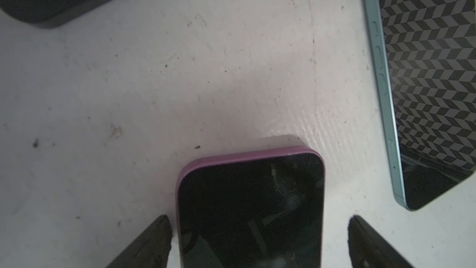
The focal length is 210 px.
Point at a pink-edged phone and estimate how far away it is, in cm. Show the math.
Pixel: (251, 214)
Edges: (176, 211), (323, 211)
Size in the image = 323 - 176 = 147 px
True size ≈ 7.2 cm
Distance = focal length * true size / size in the image = 210 * 7.2 / 147 = 10.3 cm
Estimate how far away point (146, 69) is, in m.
0.087
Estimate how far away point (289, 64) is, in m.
0.105
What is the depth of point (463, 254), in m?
0.170
